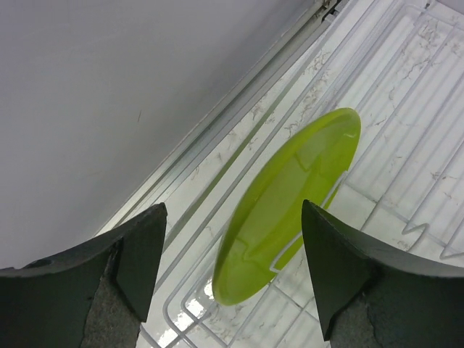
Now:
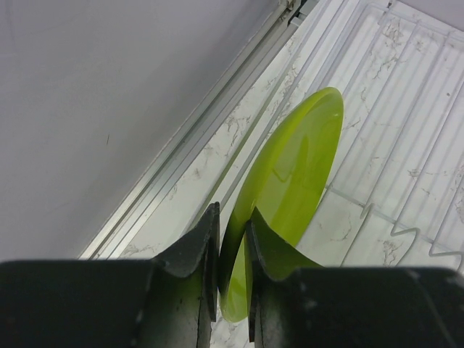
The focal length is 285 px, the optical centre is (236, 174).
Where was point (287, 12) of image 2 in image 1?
[322, 10]
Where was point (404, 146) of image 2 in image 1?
[428, 147]
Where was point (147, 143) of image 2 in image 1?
[175, 124]
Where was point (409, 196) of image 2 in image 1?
[427, 198]
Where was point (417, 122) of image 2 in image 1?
[445, 124]
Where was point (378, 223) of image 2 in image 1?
[391, 221]
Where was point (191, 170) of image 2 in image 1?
[214, 154]
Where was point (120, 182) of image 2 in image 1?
[147, 159]
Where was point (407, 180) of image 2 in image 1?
[427, 181]
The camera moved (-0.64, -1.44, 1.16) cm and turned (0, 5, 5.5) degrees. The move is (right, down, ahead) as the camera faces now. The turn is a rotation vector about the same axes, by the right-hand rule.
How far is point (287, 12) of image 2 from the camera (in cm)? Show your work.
In image 1: (322, 10)
Lens distortion: small
With the camera's turn undone = (322, 10) rotated by (0, -5, -5.5) degrees = (280, 7)
Parallax in x = 280 - 287 = -7 px, too small to triangulate
Depth by eye ≈ 32.8 cm
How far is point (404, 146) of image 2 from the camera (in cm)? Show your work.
In image 1: (428, 147)
Lens distortion: small
With the camera's turn undone = (428, 147) rotated by (0, -5, -5.5) degrees = (391, 132)
Parallax in y = 132 - 146 = -14 px
Pixels from centre = 132 - 174 = -42 px
Depth = (focal length * move down - pixels from centre * move ahead) / parallax = (285 * (-1.44) - (-42) * 1.16) / (-14) = (-410.4 - (-48.72)) / (-14) = -361.68 / (-14) = 25.8 cm
